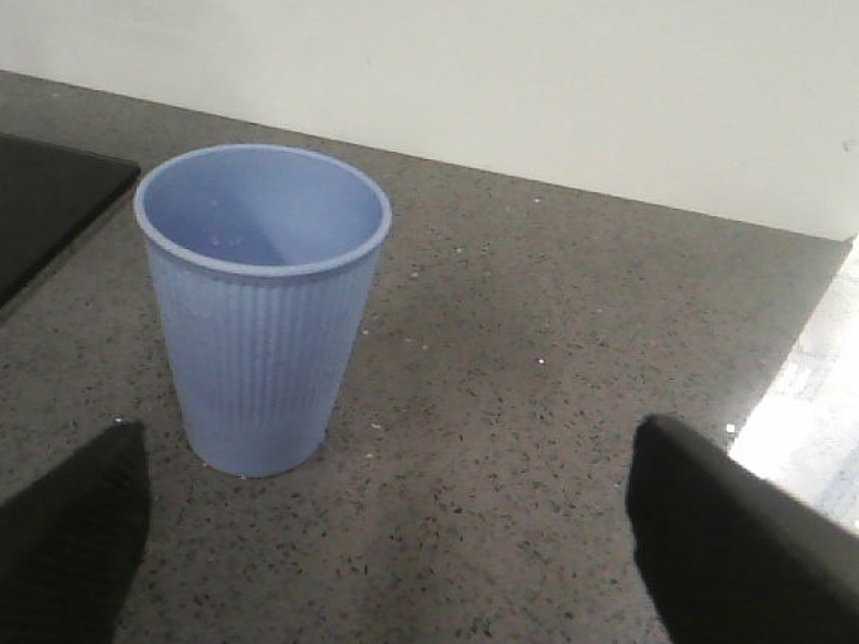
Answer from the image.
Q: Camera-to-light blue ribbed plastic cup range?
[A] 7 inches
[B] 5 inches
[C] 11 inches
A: [C] 11 inches
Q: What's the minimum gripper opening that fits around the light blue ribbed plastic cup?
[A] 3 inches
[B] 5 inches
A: [A] 3 inches
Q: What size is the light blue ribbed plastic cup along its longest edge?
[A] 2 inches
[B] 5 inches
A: [B] 5 inches
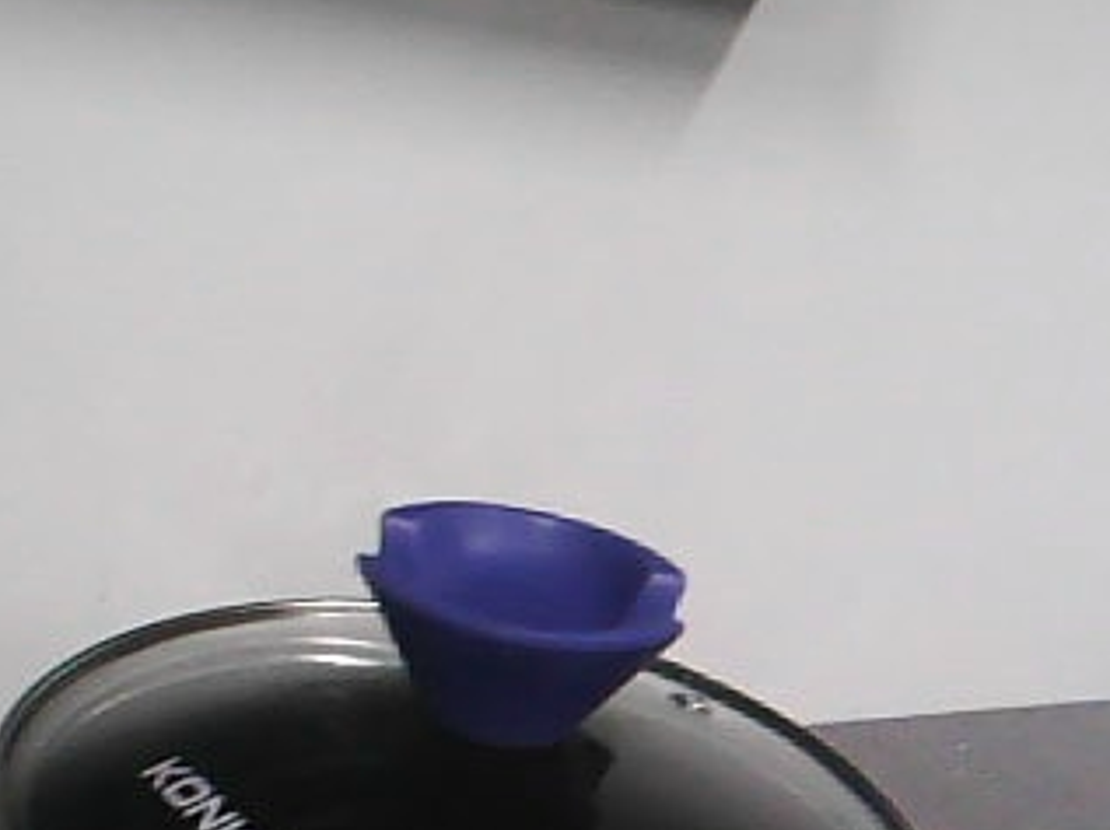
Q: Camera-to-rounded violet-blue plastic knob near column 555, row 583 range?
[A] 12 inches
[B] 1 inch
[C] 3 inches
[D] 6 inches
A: [A] 12 inches
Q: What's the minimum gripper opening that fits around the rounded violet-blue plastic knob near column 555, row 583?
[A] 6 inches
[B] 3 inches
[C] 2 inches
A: [C] 2 inches
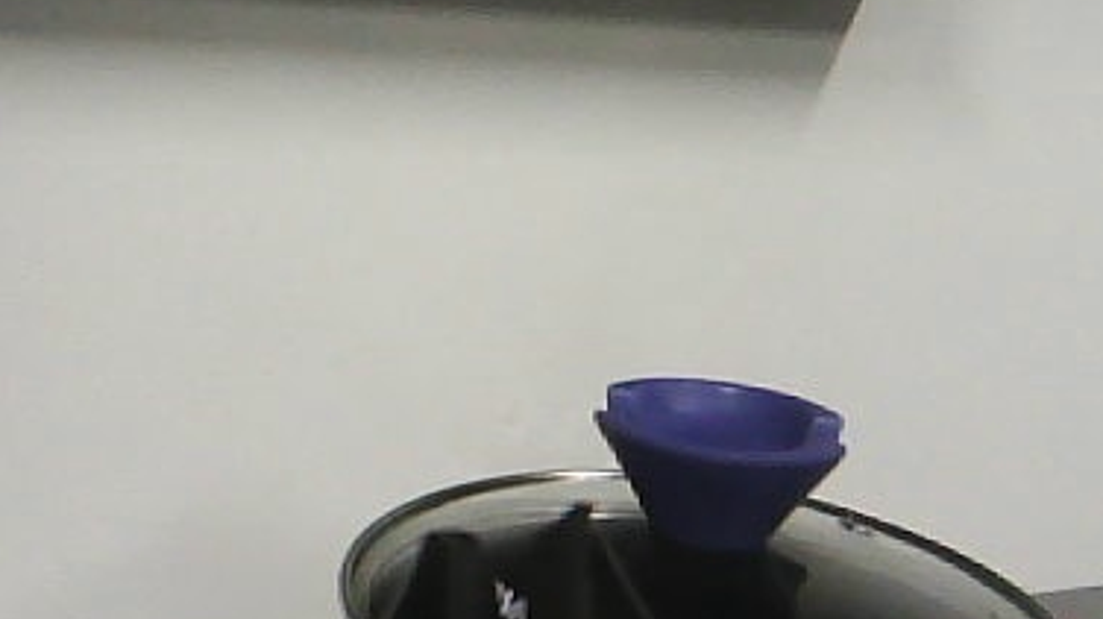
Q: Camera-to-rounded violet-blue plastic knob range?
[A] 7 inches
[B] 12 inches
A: [B] 12 inches
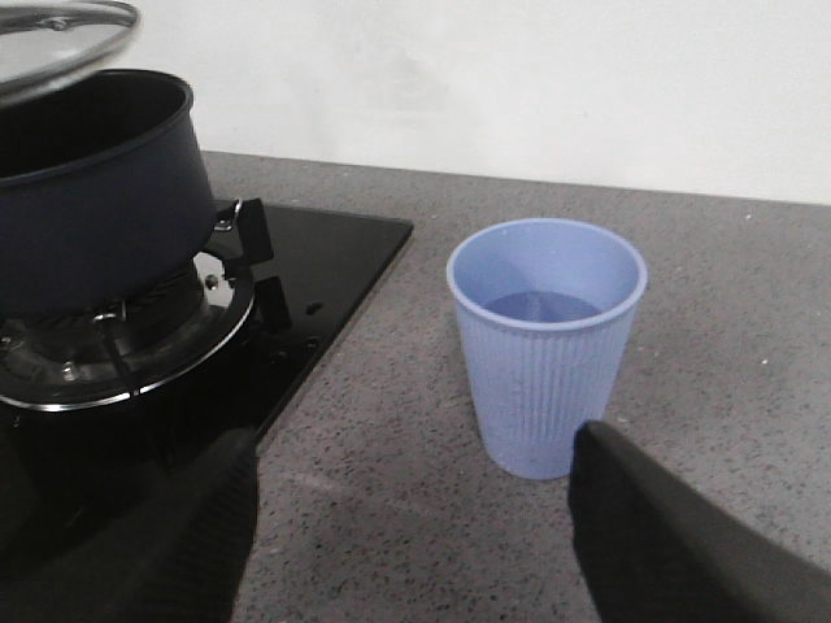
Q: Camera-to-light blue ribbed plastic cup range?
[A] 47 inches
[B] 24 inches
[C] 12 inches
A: [C] 12 inches
